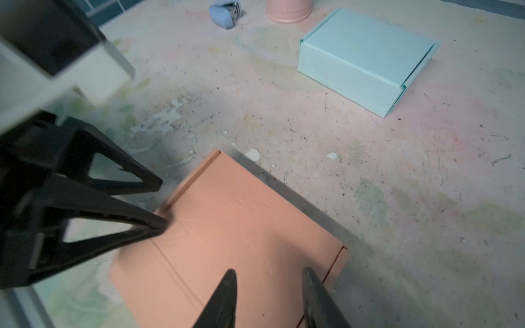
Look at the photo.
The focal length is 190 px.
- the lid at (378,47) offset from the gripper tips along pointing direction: 22.9 cm
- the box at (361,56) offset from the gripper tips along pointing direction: 21.7 cm
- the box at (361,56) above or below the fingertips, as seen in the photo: Above
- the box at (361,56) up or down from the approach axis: Up
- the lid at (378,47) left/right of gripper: Right
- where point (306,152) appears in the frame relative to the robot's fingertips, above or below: Above
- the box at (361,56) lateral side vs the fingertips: Right
